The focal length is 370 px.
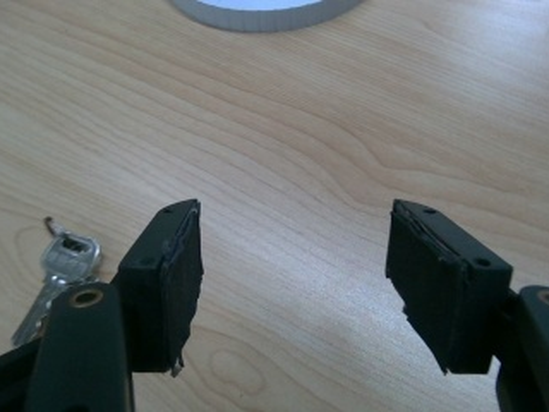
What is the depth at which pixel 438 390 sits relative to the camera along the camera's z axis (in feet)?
0.480

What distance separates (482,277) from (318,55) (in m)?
0.191

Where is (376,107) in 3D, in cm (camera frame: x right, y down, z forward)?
(5.6, -5.5, 20.8)

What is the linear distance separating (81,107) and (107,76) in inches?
1.06

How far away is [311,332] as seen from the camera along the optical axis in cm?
15.8

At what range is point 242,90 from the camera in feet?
0.720

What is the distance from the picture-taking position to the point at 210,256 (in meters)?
0.175

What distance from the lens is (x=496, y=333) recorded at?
0.235 feet

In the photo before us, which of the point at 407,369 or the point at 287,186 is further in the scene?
the point at 287,186

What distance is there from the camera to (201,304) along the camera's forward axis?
165 millimetres

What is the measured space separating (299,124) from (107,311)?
162 millimetres

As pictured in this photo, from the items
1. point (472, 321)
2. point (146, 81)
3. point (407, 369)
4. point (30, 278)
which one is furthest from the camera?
point (146, 81)

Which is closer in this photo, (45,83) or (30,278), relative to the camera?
(30,278)

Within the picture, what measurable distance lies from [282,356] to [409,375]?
51 millimetres

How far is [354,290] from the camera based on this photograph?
0.165 metres

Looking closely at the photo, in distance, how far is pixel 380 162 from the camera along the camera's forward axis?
0.193 metres

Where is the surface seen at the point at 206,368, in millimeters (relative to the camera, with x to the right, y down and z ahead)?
(-28, 67, 154)

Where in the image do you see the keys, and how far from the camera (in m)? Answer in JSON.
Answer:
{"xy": [62, 261], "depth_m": 0.166}
